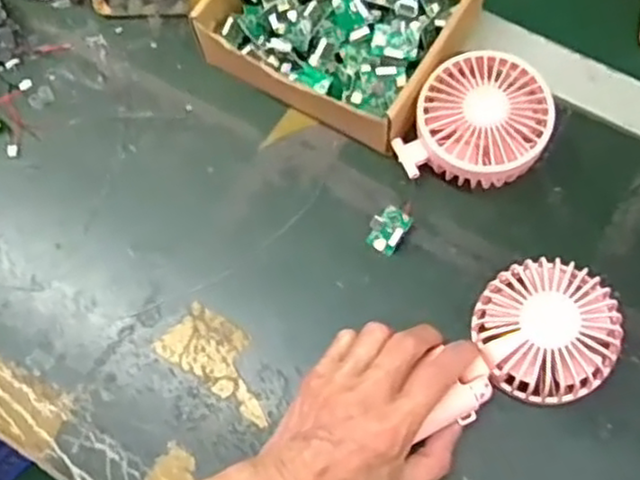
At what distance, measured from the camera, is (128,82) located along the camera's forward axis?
0.54 meters

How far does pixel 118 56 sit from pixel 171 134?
0.266ft

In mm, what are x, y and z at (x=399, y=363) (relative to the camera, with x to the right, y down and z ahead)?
(46, 72, 406)

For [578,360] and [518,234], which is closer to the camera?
[578,360]

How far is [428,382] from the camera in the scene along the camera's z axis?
0.39 meters

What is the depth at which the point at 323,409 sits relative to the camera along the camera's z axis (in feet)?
1.34

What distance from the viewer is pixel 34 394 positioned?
0.46 metres

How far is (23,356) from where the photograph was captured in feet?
1.55

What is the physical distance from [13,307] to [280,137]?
0.714 feet

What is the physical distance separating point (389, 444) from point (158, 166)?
0.26 metres

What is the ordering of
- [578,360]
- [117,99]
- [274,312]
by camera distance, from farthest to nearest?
[117,99], [274,312], [578,360]

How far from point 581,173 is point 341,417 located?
24.2cm

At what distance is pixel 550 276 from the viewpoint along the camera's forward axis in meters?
0.43

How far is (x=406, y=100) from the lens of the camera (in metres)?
0.48

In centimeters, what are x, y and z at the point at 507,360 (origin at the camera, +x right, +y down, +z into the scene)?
(11.3, 7.3, 42.3)

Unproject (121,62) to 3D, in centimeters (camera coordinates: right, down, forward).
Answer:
(-14.8, -13.2, 54.8)

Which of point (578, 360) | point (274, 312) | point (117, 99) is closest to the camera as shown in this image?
point (578, 360)

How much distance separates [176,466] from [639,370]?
0.980ft

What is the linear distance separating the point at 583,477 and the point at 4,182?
1.457 ft

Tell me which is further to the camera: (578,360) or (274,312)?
(274,312)

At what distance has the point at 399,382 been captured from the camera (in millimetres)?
402

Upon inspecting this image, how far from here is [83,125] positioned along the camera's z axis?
0.53m

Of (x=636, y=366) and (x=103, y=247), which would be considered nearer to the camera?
(x=636, y=366)
